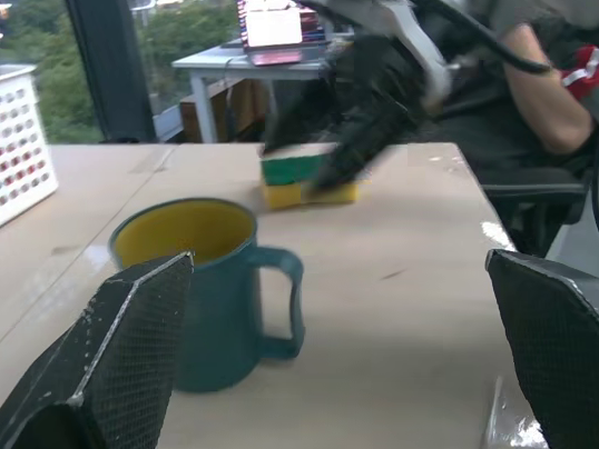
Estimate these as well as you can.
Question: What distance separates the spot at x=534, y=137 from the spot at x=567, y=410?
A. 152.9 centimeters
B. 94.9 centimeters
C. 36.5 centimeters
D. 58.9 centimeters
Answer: B.

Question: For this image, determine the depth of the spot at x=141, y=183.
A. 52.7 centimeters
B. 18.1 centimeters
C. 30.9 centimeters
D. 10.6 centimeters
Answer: A.

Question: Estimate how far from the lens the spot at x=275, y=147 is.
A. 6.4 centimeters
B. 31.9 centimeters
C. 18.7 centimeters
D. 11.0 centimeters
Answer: B.

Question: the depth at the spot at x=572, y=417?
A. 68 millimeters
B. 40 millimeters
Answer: A.

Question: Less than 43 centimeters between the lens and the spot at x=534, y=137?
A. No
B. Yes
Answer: A.

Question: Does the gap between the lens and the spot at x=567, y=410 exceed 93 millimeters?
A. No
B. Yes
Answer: A.

